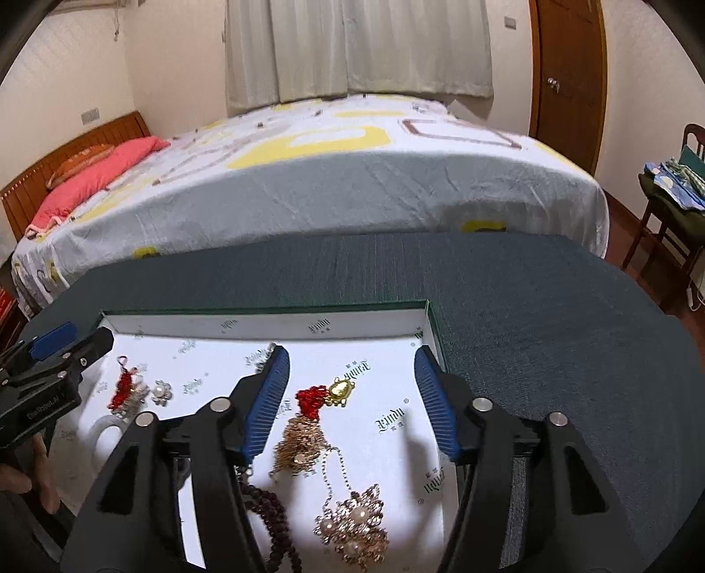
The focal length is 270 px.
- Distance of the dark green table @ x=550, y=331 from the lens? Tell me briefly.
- Maybe 18.9 cm.
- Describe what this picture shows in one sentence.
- A black gripper with blue pads reaches over a shallow white box of jewellery and charms on a dark surface, with a bedroom in the background.
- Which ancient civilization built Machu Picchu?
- The Inca
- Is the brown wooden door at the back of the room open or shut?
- Shut
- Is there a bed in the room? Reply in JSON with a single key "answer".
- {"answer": "yes"}
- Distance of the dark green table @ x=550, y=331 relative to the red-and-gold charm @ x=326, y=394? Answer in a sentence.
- My estimate is 19.3 cm.
